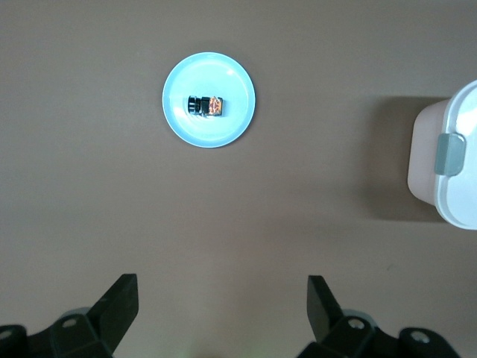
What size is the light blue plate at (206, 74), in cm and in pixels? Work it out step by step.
True size ≈ 18.5 cm
Edges: (209, 52), (209, 147)
Apparent size = 147 - 52 = 95 px
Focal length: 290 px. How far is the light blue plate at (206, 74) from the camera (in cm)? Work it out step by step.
Depth = focal length * true size / apparent size = 290 * 18.5 / 95 = 56.5 cm
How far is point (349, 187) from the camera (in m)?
0.609
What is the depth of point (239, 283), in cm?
64.5
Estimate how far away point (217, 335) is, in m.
0.665
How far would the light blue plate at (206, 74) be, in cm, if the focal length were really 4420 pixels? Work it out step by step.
Depth = focal length * true size / apparent size = 4420 * 18.5 / 95 = 860.7 cm
